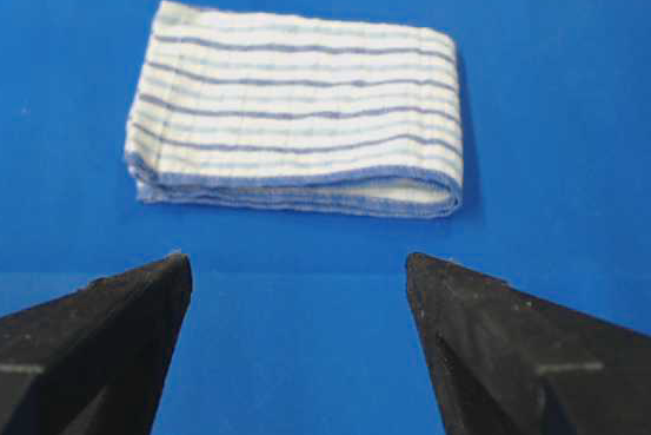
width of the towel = 17.7 centimetres.
